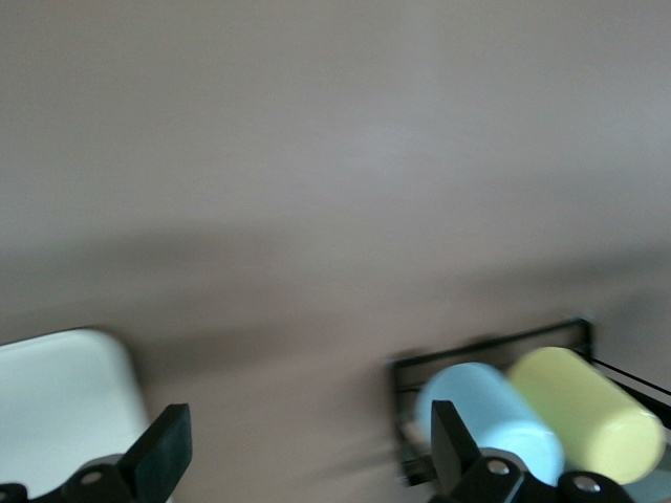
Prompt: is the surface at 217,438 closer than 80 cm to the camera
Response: Yes.

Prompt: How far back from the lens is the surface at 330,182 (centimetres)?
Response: ~35.8 cm.

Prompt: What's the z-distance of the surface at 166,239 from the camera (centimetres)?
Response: ~33.4 cm.

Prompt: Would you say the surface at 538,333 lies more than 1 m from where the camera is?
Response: No.

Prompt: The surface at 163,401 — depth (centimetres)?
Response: ~35.3 cm.

